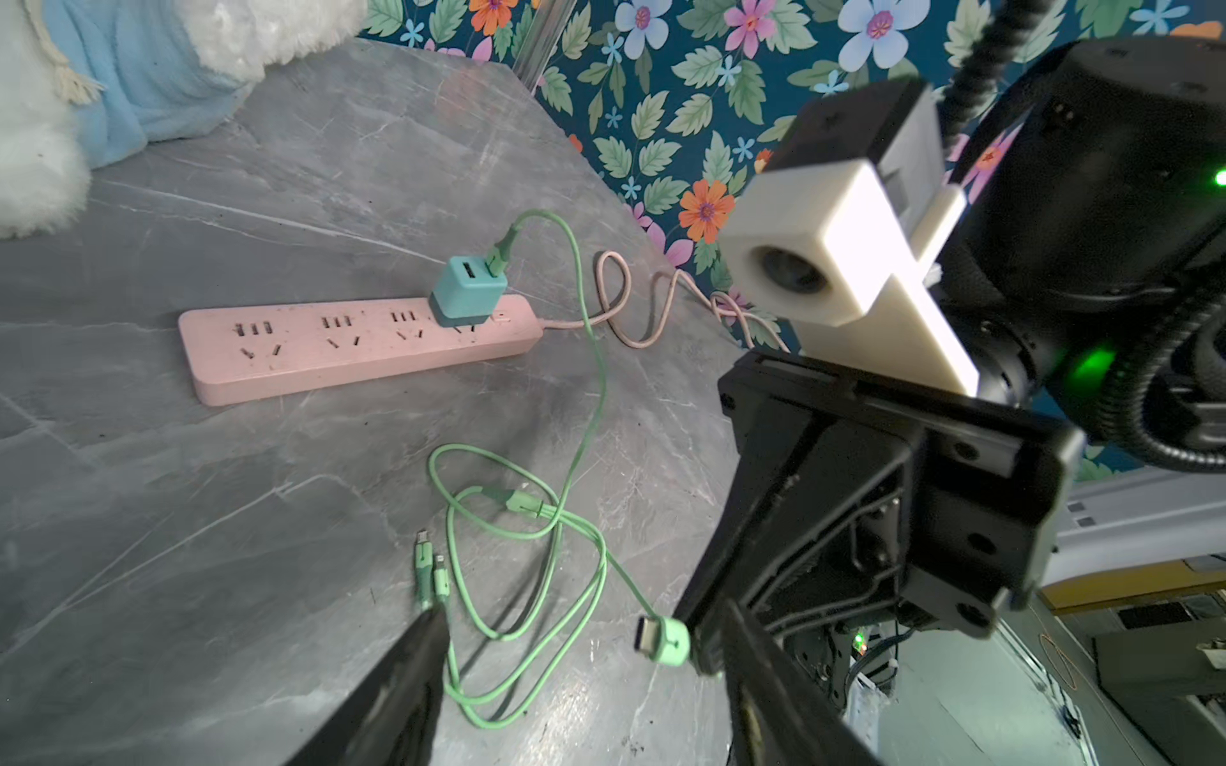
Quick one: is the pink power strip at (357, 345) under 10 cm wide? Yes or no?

Yes.

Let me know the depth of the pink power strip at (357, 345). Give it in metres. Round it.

0.27

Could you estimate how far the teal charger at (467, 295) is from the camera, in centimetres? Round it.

29

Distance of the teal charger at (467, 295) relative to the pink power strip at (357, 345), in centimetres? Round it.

7

